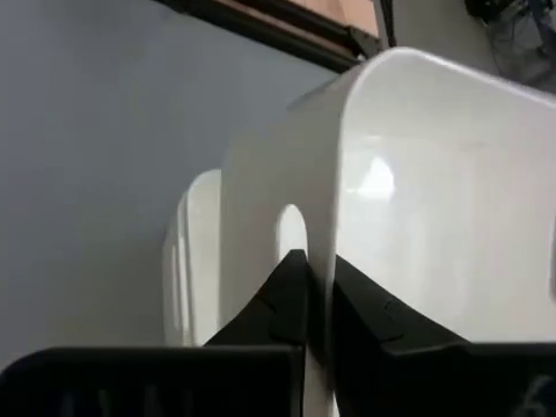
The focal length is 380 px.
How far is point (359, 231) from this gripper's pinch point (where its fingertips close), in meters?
0.090

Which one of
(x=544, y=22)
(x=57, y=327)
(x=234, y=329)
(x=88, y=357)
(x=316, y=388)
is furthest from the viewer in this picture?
(x=544, y=22)

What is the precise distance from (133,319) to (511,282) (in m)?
0.270

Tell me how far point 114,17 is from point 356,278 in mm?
431

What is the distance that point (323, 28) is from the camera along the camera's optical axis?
565 millimetres

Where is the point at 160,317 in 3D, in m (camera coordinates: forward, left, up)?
(0.310, 0.098, -0.091)

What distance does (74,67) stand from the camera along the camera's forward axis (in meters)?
0.355

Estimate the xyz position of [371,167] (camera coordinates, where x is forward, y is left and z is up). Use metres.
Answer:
(0.194, -0.048, 0.021)

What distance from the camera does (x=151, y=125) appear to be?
372mm

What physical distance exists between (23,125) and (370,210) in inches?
11.74

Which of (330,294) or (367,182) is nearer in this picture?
(330,294)

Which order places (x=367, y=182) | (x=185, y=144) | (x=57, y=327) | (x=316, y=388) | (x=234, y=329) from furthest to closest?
(x=185, y=144) > (x=57, y=327) > (x=367, y=182) > (x=316, y=388) > (x=234, y=329)

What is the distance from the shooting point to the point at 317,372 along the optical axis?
0.290 ft

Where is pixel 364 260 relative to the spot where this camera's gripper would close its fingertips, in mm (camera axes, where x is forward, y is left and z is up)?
(86, -35, -9)

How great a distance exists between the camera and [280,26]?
0.518 m

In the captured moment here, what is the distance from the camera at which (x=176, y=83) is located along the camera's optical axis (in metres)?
0.406

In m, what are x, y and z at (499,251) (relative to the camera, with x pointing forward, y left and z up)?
(0.216, -0.129, -0.025)

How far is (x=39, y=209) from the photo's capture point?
0.972ft

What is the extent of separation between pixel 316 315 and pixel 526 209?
0.182m

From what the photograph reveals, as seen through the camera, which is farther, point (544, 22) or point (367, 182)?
point (544, 22)

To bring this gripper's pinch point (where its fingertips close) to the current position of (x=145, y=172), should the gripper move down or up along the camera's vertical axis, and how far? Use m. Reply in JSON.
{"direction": "up", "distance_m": 0.052}

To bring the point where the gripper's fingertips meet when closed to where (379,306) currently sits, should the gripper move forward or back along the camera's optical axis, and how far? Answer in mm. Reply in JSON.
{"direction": "back", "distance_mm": 38}

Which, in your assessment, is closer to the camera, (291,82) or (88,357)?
(88,357)

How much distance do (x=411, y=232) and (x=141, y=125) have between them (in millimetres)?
280

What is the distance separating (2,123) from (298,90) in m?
0.332

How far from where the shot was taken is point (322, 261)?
92mm

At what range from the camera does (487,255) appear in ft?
0.713
